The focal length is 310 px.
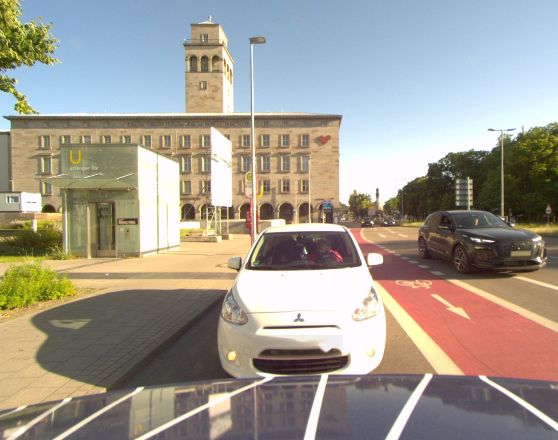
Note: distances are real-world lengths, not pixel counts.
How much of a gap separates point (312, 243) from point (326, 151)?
5346 cm

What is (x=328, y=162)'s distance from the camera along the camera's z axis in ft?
181

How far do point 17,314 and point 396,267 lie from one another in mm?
8644

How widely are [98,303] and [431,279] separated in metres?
7.41

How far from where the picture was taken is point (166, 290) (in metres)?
7.33

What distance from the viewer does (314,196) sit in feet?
183

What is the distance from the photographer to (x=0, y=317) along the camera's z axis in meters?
5.56

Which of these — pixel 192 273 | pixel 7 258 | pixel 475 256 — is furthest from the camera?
pixel 7 258

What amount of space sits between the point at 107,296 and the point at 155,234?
6706mm

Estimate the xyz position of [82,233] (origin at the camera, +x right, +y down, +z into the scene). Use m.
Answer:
(-6.99, 0.50, 12.53)

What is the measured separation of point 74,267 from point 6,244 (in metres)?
6.39

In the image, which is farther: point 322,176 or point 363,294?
point 322,176

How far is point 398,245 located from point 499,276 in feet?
28.7

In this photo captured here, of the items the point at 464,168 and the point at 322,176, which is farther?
the point at 464,168

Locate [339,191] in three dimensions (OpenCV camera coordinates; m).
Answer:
(11.44, -5.16, 55.02)

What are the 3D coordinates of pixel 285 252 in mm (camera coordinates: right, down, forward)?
(143, 492, 4775)

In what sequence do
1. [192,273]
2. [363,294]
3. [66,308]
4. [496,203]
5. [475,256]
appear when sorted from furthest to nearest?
[496,203], [192,273], [475,256], [66,308], [363,294]

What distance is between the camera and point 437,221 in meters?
9.42

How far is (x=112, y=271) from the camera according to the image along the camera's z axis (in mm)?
10060

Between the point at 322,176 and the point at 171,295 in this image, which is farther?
the point at 322,176

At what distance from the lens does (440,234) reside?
28.3 ft

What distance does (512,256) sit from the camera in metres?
6.79

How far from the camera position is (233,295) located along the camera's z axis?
10.6ft
